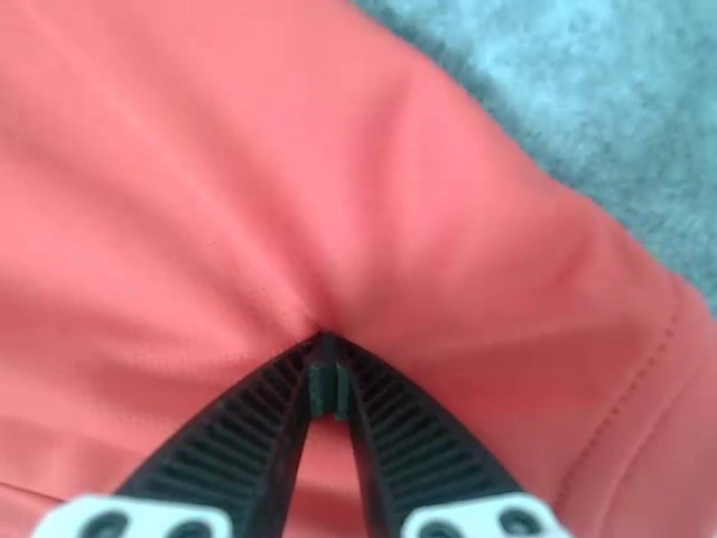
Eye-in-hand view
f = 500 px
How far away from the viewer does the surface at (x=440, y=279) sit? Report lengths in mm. 108 millimeters.
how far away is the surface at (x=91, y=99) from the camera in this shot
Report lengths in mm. 99 millimeters.
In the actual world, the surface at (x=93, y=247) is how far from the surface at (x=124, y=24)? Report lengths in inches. 1.8 inches.
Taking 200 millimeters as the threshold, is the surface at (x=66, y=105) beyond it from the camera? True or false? False.
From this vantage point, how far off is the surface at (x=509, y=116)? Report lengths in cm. 9.6 centimeters.
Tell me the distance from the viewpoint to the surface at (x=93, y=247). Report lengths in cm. 11.1 centimeters.
